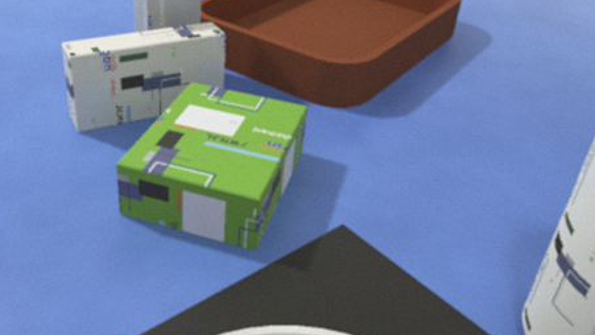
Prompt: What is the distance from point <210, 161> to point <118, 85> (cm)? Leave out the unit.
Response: 10.0

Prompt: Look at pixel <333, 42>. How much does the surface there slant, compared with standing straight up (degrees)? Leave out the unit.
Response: 90

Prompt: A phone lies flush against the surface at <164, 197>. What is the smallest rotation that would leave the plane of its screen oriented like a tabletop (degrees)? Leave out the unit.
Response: 90

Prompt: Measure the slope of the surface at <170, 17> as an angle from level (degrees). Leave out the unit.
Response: 90

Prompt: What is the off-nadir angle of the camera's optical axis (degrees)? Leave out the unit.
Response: 55

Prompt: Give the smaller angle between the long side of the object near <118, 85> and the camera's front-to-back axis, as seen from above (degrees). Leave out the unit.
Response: 56

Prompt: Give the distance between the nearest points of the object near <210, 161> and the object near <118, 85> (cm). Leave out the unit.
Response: 1.9

